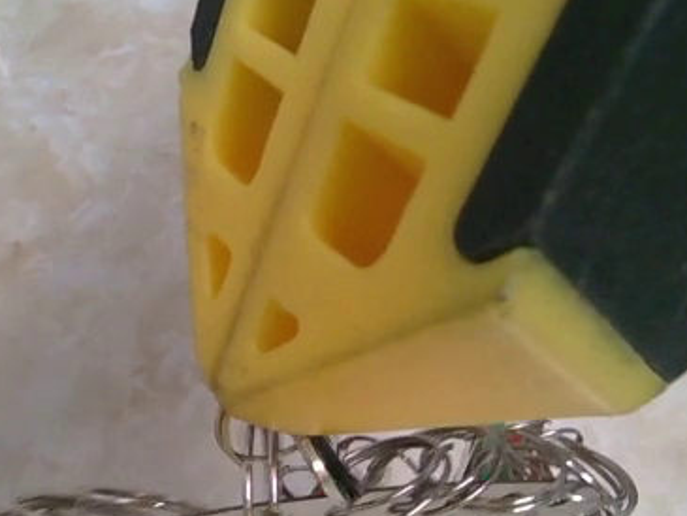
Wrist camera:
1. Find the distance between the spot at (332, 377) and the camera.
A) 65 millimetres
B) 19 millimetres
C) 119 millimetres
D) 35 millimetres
A
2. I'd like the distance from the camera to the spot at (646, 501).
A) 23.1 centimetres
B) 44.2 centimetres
A
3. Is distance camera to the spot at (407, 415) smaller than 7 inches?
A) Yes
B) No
A
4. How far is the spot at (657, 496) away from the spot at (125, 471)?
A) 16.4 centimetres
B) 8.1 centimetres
A
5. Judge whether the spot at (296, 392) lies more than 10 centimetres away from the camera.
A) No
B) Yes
A
